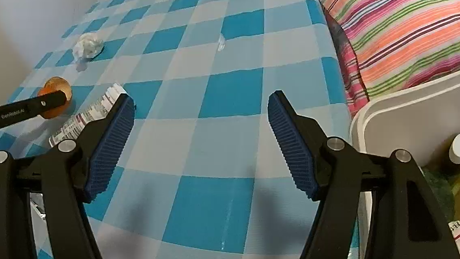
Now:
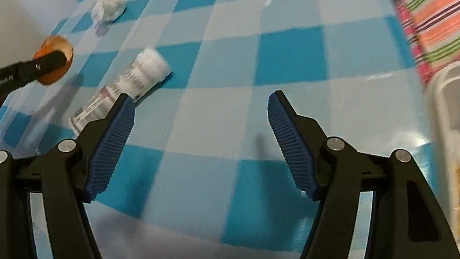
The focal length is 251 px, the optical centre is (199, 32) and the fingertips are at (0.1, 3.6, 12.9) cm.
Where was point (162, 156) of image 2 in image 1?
[123, 172]
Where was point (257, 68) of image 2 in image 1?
[203, 103]
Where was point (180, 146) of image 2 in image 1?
[139, 165]
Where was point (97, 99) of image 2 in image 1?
[73, 123]
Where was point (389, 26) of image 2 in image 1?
[323, 67]
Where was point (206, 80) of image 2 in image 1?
[164, 112]
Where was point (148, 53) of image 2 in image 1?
[116, 88]
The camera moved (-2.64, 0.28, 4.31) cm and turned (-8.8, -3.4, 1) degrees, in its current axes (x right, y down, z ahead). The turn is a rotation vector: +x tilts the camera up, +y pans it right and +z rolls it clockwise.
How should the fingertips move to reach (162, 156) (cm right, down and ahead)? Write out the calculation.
In image 1: (123, 172)
Lens distortion: too large to triangulate
Depth ≈ 16.5 cm
Right of the camera ≈ -2.8 cm
Down from the camera ≈ 9.0 cm
Offset = (right, down, depth) - fingertips = (-2.8, 9.0, 16.5) - (0.1, 3.6, 12.9) = (-2.9, 5.4, 3.6) cm
Between the fingers? no
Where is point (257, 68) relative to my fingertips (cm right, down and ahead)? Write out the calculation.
In image 1: (203, 103)
Lens distortion: small
With the camera's turn undone = (203, 103) rotated by (8.8, 3.4, -1) degrees = (218, 63)
Parallax in x = 218 - 257 = -39 px
Pixels from centre = 218 - 199 = 19 px
Depth = (focal length × move right - pixels from centre × move ahead) / parallax = (251 × (-2.64) - 19 × 4.31) / (-39) = (-662.64 - 81.89) / (-39) = -744.53 / (-39) = 19.1 cm
Right of the camera = (x - centre x) × depth / focal length = (257 - 199) × 19.1 / 251 = 4.4 cm
Down from the camera = (y - centre y) × depth / focal length = (68 - 32) × 19.1 / 251 = 2.7 cm
Offset = (right, down, depth) - fingertips = (4.4, 2.7, 19.1) - (0.1, 3.6, 12.9) = (4.3, -0.9, 6.2) cm
Between the fingers? no
